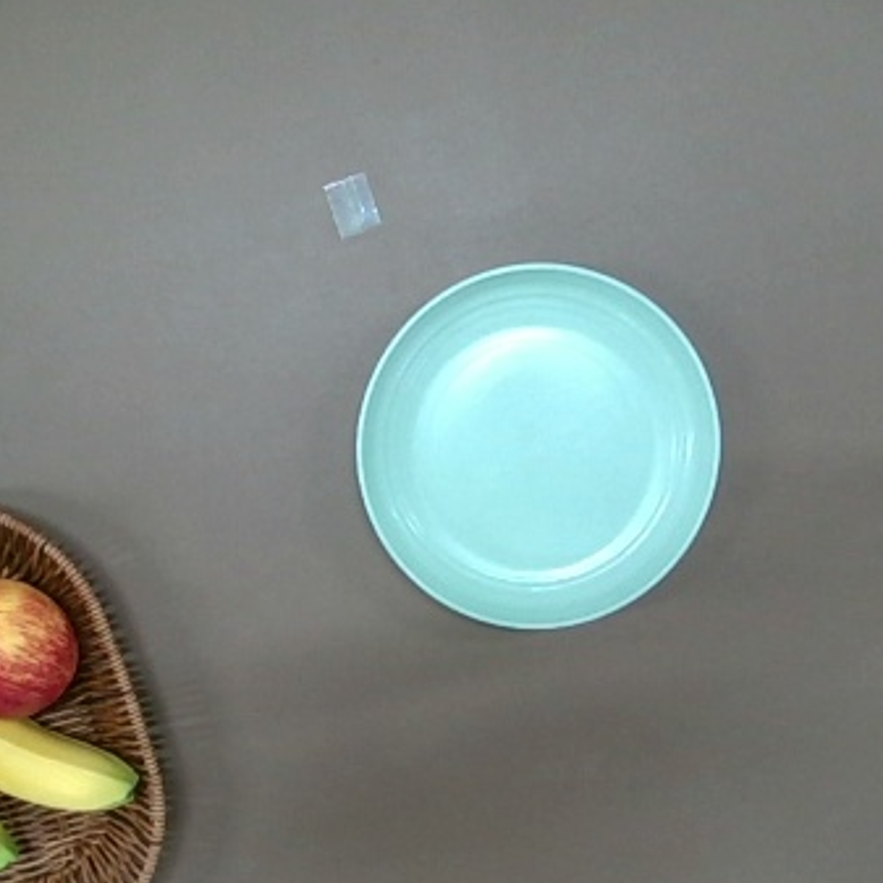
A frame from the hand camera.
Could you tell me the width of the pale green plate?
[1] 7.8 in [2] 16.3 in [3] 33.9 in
1
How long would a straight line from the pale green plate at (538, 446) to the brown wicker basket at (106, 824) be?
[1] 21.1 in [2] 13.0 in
2
